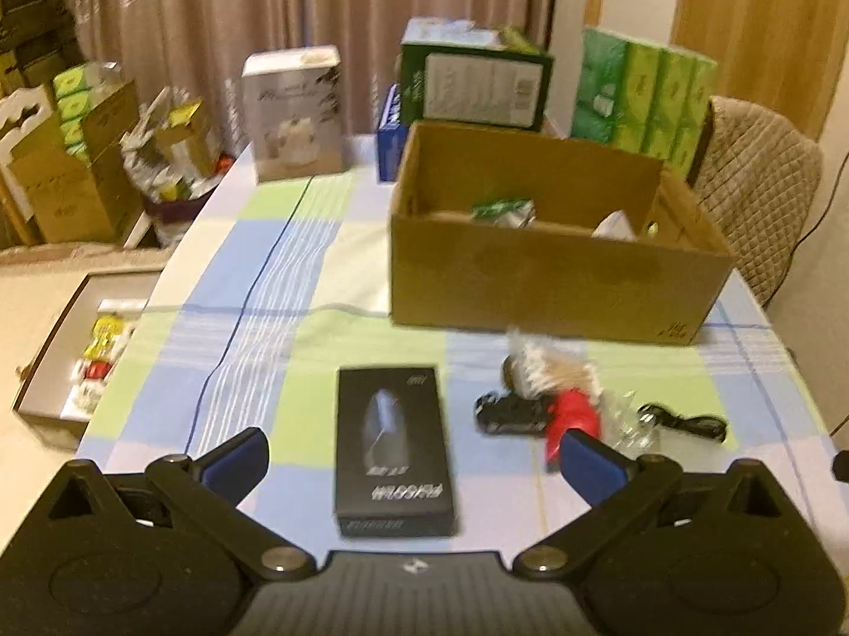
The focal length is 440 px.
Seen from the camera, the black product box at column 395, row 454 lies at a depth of 29.3 cm.
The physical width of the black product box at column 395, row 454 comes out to 7.7 cm.
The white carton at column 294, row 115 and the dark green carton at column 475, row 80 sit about 25.4 cm from each other.
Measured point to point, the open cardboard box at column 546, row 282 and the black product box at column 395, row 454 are 20.3 cm apart.
